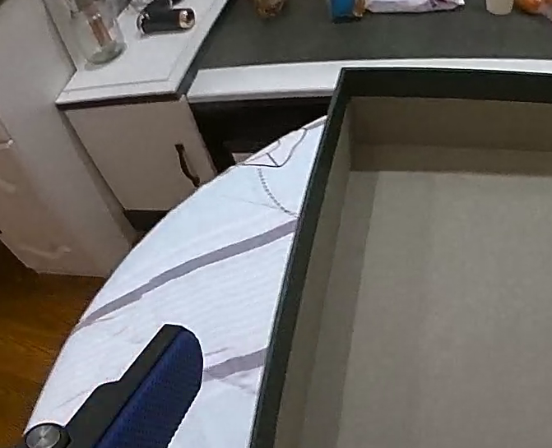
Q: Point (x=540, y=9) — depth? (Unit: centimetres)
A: about 84.7 cm
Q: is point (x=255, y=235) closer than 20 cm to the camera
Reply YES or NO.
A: NO
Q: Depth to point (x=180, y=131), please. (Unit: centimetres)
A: about 97.4 cm
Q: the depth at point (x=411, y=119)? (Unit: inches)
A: about 10.4 in
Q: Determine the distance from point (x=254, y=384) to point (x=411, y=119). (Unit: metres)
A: about 0.160 m
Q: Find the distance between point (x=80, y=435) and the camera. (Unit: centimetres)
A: about 8.0 cm
